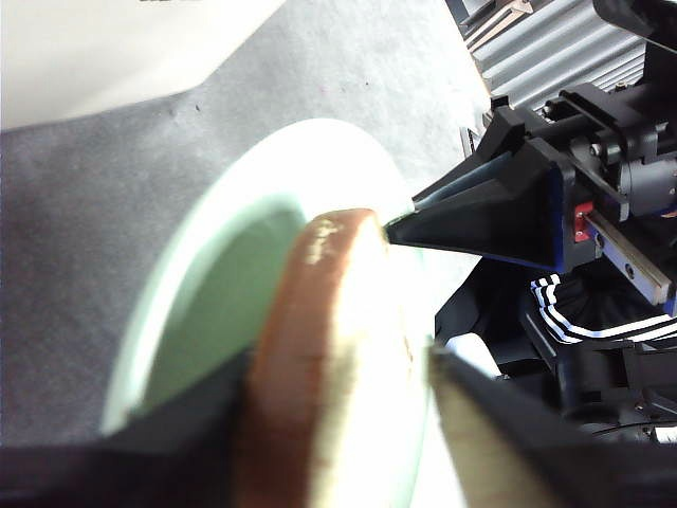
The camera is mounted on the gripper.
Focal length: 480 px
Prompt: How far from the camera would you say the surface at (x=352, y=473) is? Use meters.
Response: Roughly 0.100m

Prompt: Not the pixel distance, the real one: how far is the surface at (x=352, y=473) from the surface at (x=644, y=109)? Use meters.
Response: Roughly 0.194m

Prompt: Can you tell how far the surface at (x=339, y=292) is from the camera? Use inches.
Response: Roughly 4.1in

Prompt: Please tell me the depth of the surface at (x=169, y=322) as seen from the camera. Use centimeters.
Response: Roughly 14.3cm

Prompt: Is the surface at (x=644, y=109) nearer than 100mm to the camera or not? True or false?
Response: False

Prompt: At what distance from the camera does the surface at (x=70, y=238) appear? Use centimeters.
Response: Roughly 25.2cm

